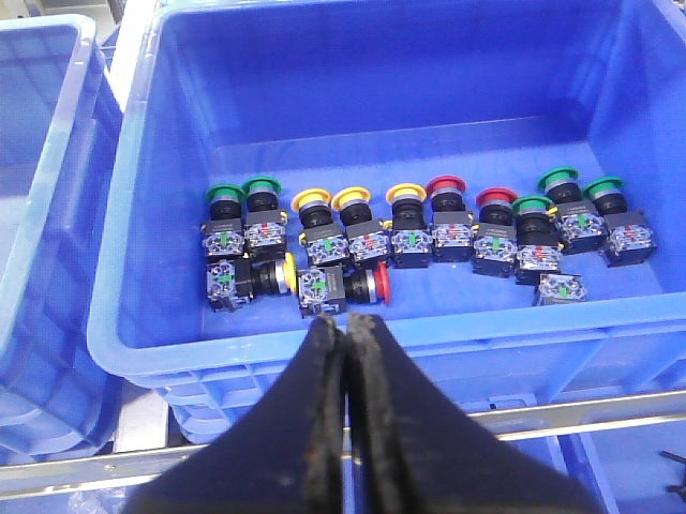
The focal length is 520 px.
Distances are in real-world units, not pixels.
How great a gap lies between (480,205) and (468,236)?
1.93 inches

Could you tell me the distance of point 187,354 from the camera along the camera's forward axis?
0.268m

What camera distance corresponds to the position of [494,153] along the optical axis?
0.555 meters

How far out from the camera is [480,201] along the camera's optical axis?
0.495 meters

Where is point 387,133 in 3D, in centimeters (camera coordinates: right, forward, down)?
(4.8, 57.5, -10.9)

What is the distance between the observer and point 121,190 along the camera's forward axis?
1.088ft

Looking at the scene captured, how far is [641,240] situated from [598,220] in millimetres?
37

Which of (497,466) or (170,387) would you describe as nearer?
(497,466)

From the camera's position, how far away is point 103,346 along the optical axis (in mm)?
272

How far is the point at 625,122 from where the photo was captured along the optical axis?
0.489 metres

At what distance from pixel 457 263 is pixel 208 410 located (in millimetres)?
249

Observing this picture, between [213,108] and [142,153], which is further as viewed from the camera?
[213,108]

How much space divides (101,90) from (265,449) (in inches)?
17.20

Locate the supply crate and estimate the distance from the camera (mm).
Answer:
(130,311), 302 mm

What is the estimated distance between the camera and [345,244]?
45.8 cm

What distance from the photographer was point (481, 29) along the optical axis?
485 millimetres

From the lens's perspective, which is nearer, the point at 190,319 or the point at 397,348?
the point at 397,348

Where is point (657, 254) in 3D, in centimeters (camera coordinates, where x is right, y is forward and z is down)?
(27.0, 45.7, 1.8)
